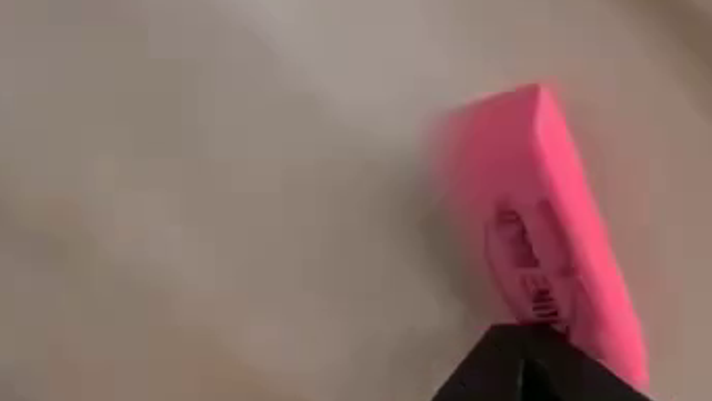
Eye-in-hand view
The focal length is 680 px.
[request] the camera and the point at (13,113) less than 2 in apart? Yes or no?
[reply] No.
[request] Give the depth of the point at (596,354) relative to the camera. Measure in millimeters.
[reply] 97 mm.
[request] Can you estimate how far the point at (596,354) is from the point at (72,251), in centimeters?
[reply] 9.5 cm.
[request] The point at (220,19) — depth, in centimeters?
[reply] 11.3 cm.
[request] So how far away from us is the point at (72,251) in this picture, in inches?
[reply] 5.2 in.
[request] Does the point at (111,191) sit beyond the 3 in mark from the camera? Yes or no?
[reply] Yes.
